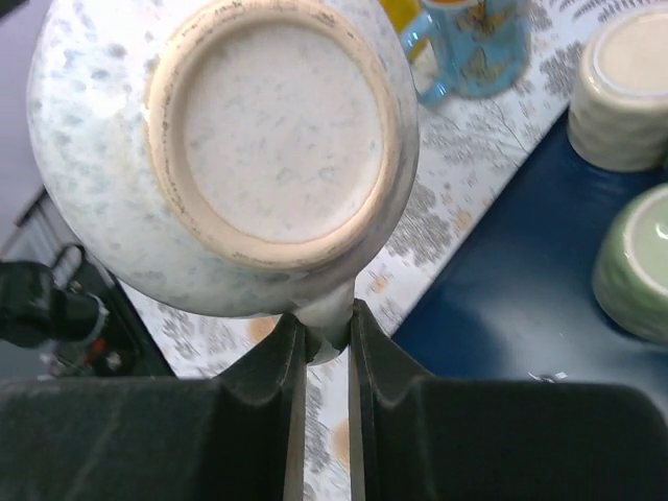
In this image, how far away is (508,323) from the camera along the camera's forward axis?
32.7 cm

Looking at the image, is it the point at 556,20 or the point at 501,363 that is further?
the point at 556,20

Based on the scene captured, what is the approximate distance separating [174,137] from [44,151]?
1.11 inches

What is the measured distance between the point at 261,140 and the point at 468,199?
0.326 m

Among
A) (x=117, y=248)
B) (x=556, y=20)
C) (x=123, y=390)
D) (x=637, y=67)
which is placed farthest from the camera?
(x=556, y=20)

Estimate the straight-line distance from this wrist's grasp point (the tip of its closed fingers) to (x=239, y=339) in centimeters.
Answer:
31.2

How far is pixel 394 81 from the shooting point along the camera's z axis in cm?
9.4

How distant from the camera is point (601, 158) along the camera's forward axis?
0.321 metres

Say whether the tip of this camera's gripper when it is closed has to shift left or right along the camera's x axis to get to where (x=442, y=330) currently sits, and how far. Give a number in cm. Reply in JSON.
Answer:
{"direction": "right", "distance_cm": 9.3}

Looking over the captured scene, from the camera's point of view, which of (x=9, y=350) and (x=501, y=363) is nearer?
(x=501, y=363)

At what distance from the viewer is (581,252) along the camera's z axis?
1.052 ft

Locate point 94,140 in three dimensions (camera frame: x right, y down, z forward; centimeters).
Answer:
(-4.5, -2.2, 7.7)

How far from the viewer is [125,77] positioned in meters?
0.074

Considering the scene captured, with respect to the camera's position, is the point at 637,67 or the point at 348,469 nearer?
the point at 637,67

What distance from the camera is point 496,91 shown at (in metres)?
0.386

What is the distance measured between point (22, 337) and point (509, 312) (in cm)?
49.5

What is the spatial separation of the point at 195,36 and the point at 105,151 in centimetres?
2.8

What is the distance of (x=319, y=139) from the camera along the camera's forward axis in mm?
84

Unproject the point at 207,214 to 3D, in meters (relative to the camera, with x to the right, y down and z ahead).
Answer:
(-0.025, -0.008, 0.080)

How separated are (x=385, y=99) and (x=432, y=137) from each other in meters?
0.349

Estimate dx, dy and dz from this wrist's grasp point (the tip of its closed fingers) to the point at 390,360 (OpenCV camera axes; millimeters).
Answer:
(14, 4, -61)

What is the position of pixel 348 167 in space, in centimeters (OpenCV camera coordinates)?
(0.3, -1.8, 8.6)

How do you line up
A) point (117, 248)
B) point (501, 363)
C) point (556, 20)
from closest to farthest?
point (117, 248) → point (501, 363) → point (556, 20)

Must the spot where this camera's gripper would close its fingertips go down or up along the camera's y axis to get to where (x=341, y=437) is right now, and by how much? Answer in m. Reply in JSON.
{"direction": "down", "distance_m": 0.139}

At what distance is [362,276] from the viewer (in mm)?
397

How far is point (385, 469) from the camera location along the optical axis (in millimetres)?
56

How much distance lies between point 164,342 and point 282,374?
450 millimetres
